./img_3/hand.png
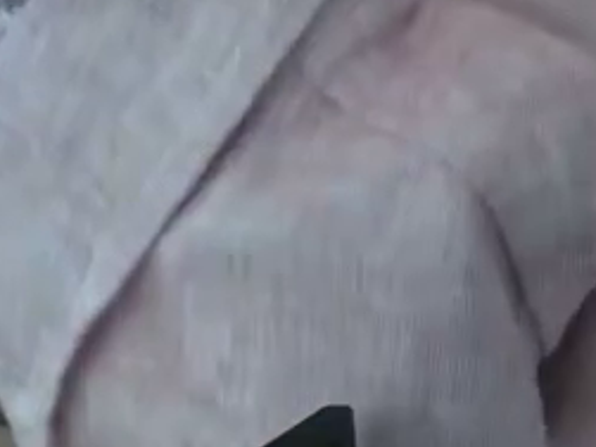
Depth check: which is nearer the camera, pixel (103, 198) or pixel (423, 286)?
pixel (423, 286)
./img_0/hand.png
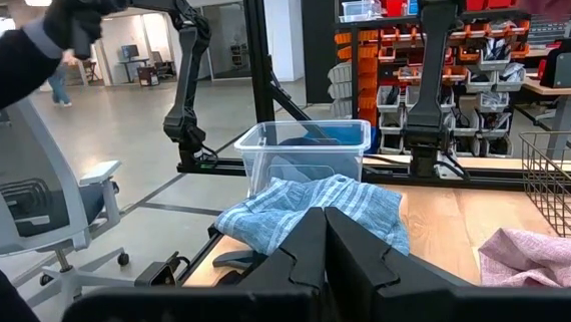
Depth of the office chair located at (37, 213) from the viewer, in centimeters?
124.5 cm
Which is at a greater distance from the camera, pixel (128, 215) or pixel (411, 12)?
pixel (128, 215)
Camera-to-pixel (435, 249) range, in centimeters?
51.8 cm
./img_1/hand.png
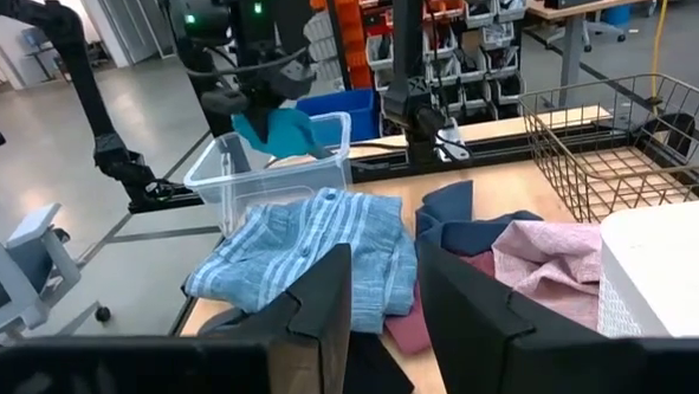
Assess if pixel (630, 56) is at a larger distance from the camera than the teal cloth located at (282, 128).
yes
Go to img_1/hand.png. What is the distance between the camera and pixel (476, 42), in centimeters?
217.9 cm
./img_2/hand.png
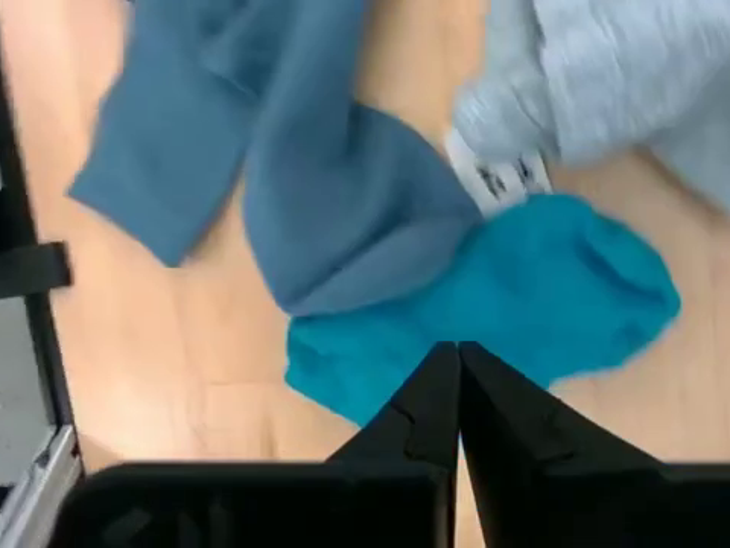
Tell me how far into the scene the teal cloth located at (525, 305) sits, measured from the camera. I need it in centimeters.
20.0 cm
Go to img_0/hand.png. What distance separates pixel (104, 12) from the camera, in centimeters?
48.9 cm
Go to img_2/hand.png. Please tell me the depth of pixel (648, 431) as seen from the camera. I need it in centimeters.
19.9 cm
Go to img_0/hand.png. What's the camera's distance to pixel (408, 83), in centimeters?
228.4 cm
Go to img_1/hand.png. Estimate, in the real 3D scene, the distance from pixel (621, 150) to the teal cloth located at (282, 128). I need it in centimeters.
58.8 cm
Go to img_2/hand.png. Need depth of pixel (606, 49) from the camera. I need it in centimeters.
13.0 cm
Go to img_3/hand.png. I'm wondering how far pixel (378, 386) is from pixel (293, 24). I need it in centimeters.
5.7 cm
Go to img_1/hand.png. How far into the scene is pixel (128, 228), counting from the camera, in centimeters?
246.8 cm
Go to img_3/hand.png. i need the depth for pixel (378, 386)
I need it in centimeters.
10.5 cm
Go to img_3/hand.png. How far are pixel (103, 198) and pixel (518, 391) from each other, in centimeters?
7.3 cm
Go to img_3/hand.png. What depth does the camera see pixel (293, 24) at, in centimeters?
12.4 cm
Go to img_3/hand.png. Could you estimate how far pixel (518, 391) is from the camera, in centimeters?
10.7 cm
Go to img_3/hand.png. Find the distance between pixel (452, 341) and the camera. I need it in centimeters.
10.2 cm
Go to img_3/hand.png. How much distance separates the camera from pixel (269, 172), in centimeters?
11.8 cm
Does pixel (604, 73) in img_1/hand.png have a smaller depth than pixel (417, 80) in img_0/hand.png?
no
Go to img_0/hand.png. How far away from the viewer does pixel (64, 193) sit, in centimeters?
126.0 cm
